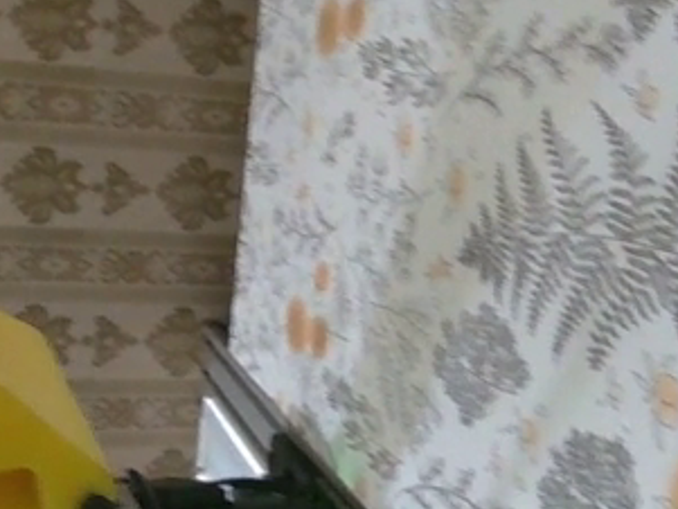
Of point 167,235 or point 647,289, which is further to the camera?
point 167,235

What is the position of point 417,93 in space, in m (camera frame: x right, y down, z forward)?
(0.040, -0.084, 0.464)

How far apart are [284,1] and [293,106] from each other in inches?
3.34

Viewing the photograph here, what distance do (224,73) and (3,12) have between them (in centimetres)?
19.7

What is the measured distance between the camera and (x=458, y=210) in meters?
0.427

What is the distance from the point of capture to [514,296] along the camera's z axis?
1.262 ft

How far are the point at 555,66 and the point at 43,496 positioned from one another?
0.967ft

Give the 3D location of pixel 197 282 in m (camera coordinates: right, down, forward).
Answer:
(-0.133, 0.026, 0.815)

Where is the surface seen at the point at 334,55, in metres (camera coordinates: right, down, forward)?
(-0.004, -0.128, 0.565)

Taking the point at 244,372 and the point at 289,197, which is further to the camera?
the point at 244,372

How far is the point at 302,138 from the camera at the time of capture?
61.2 centimetres

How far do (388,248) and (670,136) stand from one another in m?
0.206

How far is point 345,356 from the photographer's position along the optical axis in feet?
1.765

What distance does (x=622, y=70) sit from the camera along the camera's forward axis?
0.327 metres

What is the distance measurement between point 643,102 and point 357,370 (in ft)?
0.848

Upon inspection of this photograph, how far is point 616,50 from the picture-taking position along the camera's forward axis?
330mm

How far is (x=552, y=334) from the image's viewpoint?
1.184 ft

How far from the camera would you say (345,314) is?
53.9cm

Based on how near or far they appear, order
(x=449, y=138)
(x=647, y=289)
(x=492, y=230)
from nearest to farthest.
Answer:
(x=647, y=289), (x=492, y=230), (x=449, y=138)

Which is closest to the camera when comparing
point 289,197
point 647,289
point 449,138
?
point 647,289

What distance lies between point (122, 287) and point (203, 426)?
154 mm

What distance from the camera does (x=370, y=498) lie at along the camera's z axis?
1.660ft

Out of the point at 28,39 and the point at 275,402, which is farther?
the point at 28,39
